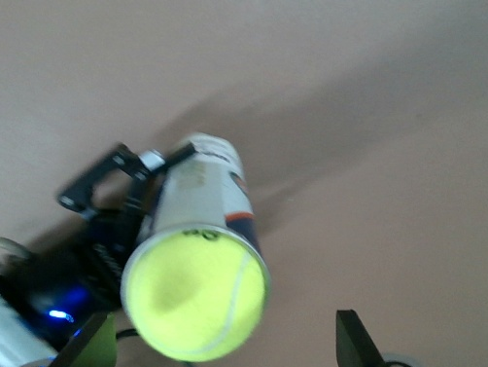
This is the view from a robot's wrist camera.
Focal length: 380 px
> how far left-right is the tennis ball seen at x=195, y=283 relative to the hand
1.6 centimetres left
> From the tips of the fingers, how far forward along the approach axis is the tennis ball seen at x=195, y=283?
Approximately 1.9 centimetres
